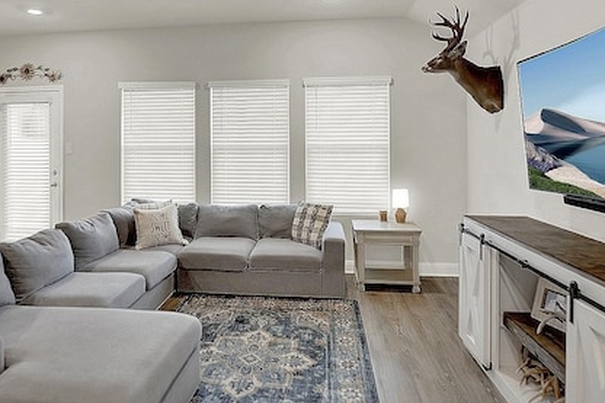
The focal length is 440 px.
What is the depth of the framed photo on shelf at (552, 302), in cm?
246.1
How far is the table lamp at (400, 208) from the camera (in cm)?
463.7
